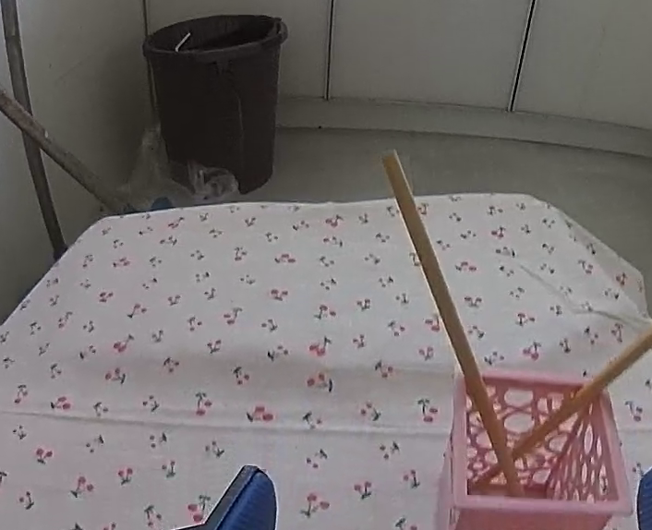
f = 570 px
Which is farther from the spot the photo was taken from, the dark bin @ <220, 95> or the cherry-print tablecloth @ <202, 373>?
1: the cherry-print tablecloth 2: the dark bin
2
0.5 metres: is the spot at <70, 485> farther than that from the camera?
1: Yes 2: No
2
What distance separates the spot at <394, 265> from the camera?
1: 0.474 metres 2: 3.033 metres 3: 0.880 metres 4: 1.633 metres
1
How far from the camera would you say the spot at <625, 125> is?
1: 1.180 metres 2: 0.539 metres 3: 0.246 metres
1
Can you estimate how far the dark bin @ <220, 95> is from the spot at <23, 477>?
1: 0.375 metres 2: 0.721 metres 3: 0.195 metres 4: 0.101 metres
2
